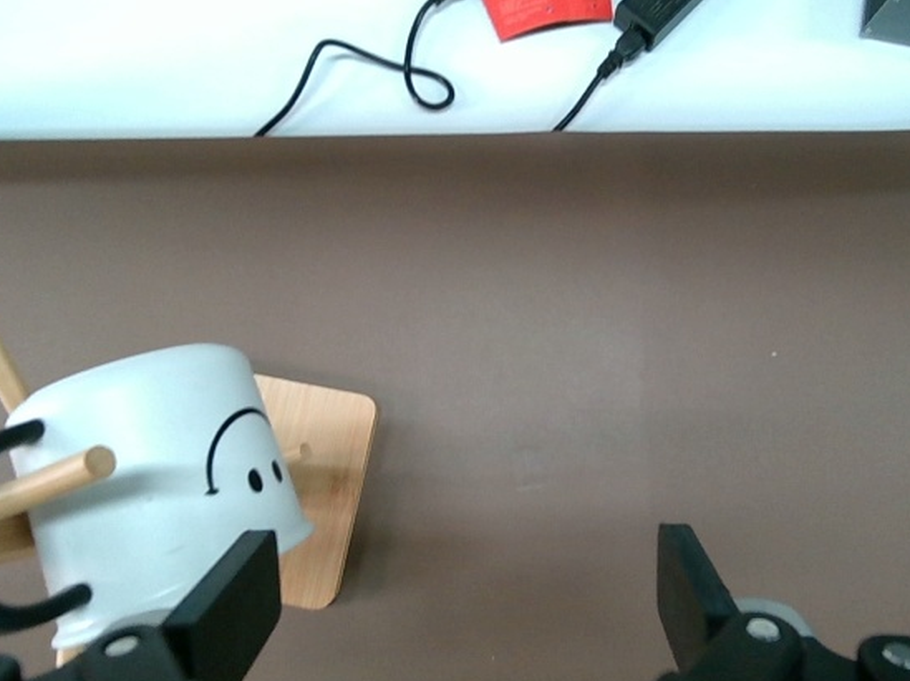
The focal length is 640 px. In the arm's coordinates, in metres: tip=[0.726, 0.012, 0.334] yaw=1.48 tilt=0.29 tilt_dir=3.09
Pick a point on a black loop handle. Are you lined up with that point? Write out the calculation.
Black loop handle: pixel (22, 433)
Where the gripper would land: (507, 465)
Gap right in the image ≈ -0.157 m
Gap up in the image ≈ 0.029 m
Image right, in the arm's axes = (cos(yaw), sin(yaw)) = (cos(1.48), sin(1.48)) = (0.091, 0.996)
Image up, in the arm's axes = (-sin(yaw), cos(yaw)) = (-0.996, 0.091)
Move = gap right * image right + gap up * image up = -0.157 * (0.091, 0.996) + 0.029 * (-0.996, 0.091) = (-0.043, -0.154) m
Goal = tip + move = (0.726, 0.012) + (-0.043, -0.154) = (0.683, -0.142) m
Length of the move = sqrt((-0.043)^2 + (-0.154)^2) = 0.160 m
Lined up (within 0.02 m)? 0.160 >= 0.02, so no
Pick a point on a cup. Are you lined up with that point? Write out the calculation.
Cup: pixel (199, 478)
Where the gripper would land: (507, 465)
Gap right in the image ≈ -0.103 m
Gap up in the image ≈ 0.012 m, ignoring height (the point only appears below the landing spot because of the viewpoint)
Image right, in the arm's axes = (cos(yaw), sin(yaw)) = (cos(1.48), sin(1.48)) = (0.091, 0.996)
Image up, in the arm's axes = (-sin(yaw), cos(yaw)) = (-0.996, 0.091)
Move = gap right * image right + gap up * image up = -0.103 * (0.091, 0.996) + 0.012 * (-0.996, 0.091) = (-0.021, -0.101) m
Goal = tip + move = (0.726, 0.012) + (-0.021, -0.101) = (0.705, -0.089) m
Length of the move = sqrt((-0.021)^2 + (-0.101)^2) = 0.103 m
Lined up (within 0.02 m)? 0.103 >= 0.02, so no
